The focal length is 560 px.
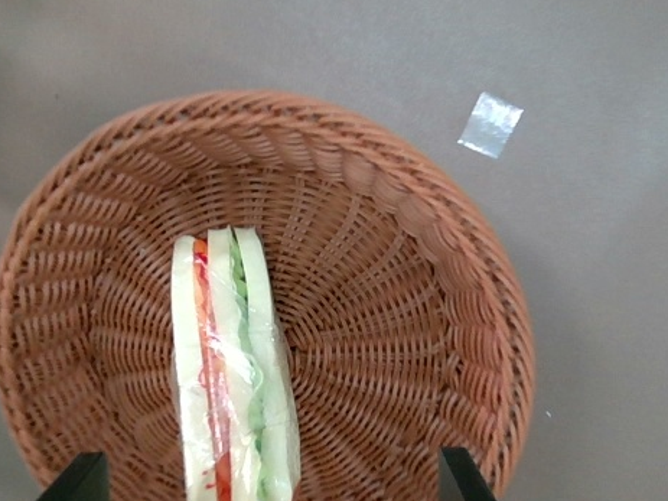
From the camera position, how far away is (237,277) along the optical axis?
0.918 ft

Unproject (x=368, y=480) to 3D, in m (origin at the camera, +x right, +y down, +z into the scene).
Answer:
(0.020, 0.137, 0.334)

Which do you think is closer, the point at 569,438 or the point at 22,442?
the point at 22,442

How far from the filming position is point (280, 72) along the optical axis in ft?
1.027

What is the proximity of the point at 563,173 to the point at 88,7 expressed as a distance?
28.3 cm

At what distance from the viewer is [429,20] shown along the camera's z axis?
0.303 m

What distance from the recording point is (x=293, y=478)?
9.79 inches

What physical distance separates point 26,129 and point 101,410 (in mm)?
178

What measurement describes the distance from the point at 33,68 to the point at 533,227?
304mm

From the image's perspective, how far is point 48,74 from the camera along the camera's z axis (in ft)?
1.059

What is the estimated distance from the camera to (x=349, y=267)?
1.046 ft

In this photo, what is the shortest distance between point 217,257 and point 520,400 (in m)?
0.167

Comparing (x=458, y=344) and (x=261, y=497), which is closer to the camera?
(x=261, y=497)

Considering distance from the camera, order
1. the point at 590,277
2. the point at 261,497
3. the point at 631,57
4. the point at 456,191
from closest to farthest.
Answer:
the point at 261,497, the point at 456,191, the point at 631,57, the point at 590,277

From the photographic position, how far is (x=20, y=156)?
33.3 cm

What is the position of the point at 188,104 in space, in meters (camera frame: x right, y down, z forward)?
(-0.069, -0.069, 0.263)

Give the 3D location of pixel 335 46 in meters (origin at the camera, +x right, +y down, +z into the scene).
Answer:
(0.001, -0.112, 0.309)

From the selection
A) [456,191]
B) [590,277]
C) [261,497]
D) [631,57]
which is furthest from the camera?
[590,277]

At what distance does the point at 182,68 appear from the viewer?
31.6cm

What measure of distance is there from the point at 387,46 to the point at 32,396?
0.913 ft

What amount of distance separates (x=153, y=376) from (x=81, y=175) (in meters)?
0.128

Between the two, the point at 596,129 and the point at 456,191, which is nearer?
the point at 456,191

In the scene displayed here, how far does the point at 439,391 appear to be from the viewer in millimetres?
327
